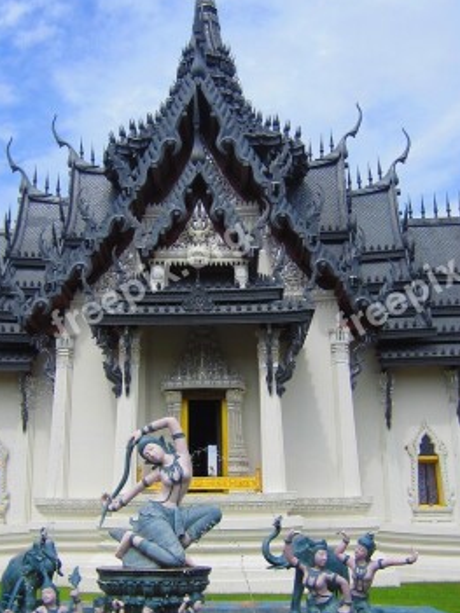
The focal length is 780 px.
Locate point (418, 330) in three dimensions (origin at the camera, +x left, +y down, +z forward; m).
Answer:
(-3.94, 0.52, 16.55)

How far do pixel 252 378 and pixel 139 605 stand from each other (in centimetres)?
998

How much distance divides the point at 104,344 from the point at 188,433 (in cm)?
272

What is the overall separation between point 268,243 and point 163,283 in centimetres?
245

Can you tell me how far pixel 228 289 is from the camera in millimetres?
14746

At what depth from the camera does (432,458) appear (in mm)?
17064

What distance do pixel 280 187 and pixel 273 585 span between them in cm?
760

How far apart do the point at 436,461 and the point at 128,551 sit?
12.1 meters

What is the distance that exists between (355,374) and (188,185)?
5149mm

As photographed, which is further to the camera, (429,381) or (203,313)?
(429,381)

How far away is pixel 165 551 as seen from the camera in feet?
20.4

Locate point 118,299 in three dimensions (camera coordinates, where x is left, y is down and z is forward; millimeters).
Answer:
(2166, -135, 15005)

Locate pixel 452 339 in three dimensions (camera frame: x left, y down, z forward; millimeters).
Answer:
(-4816, 730, 17246)

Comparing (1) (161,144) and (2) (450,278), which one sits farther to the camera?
(2) (450,278)

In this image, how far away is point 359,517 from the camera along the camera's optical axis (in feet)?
47.8

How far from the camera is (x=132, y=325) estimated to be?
572 inches

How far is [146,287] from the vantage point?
50.6ft

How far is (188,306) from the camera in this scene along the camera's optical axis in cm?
1445

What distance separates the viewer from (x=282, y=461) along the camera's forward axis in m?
14.2

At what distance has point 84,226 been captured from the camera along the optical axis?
16803 millimetres
